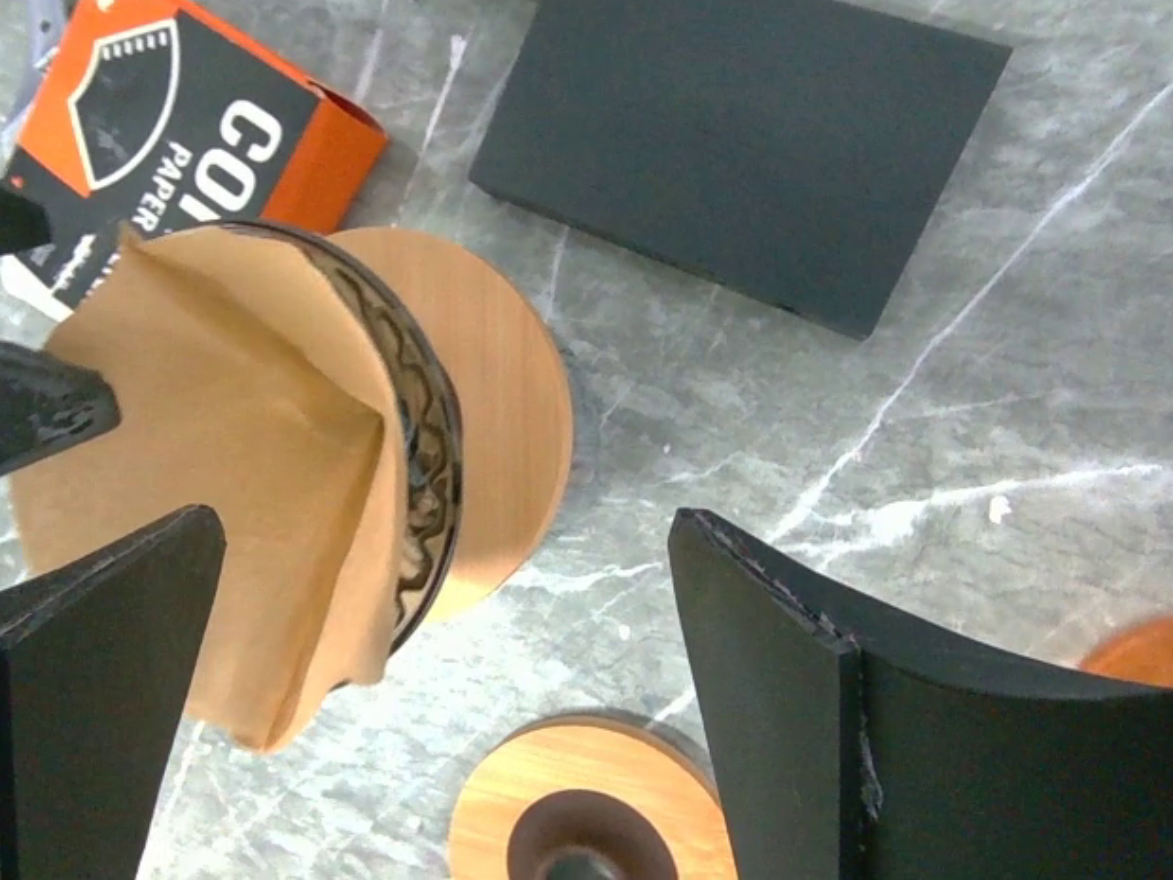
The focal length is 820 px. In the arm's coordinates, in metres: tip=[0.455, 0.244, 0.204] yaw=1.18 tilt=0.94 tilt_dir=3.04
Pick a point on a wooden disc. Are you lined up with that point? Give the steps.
Wooden disc: pixel (481, 322)
Going straight down, the gripper lands at: (574, 493)
Gap right in the image ~ -0.024 m
Gap up in the image ~ 0.048 m
Image right, in the arm's axes = (cos(yaw), sin(yaw)) = (cos(1.18), sin(1.18)) = (0.381, 0.925)
Image up, in the arm's axes = (-sin(yaw), cos(yaw)) = (-0.925, 0.381)
Move = gap right * image right + gap up * image up = -0.024 * (0.381, 0.925) + 0.048 * (-0.925, 0.381) = (-0.054, -0.004) m
Target = tip + move = (0.455, 0.244) + (-0.054, -0.004) = (0.401, 0.240) m
Distance to move = sqrt((-0.054)**2 + (-0.004)**2) = 0.054 m
Lined up (within 0.02 m)? 0.054 >= 0.02, so no
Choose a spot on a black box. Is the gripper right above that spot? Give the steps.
Black box: pixel (736, 118)
Going straight down, the gripper lands at: (574, 493)
Gap right in the image ~ 0.041 m
Gap up in the image ~ 0.127 m
Image right, in the arm's axes = (cos(yaw), sin(yaw)) = (cos(1.18), sin(1.18)) = (0.381, 0.925)
Image up, in the arm's axes = (-sin(yaw), cos(yaw)) = (-0.925, 0.381)
Move = gap right * image right + gap up * image up = 0.041 * (0.381, 0.925) + 0.127 * (-0.925, 0.381) = (-0.102, 0.086) m
Target = tip + move = (0.455, 0.244) + (-0.102, 0.086) = (0.353, 0.330) m
Distance to move = sqrt((-0.102)**2 + 0.086**2) = 0.133 m
Lined up (within 0.02 m)? 0.133 >= 0.02, so no
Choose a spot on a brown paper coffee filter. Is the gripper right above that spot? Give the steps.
Brown paper coffee filter: pixel (224, 341)
Going straight down, the gripper lands at: (574, 493)
Gap right in the image ~ -0.071 m
Gap up in the image ~ 0.039 m
Image right, in the arm's axes = (cos(yaw), sin(yaw)) = (cos(1.18), sin(1.18)) = (0.381, 0.925)
Image up, in the arm's axes = (-sin(yaw), cos(yaw)) = (-0.925, 0.381)
Move = gap right * image right + gap up * image up = -0.071 * (0.381, 0.925) + 0.039 * (-0.925, 0.381) = (-0.063, -0.051) m
Target = tip + move = (0.455, 0.244) + (-0.063, -0.051) = (0.392, 0.193) m
Distance to move = sqrt((-0.063)**2 + (-0.051)**2) = 0.081 m
Lined up (within 0.02 m)? 0.081 >= 0.02, so no
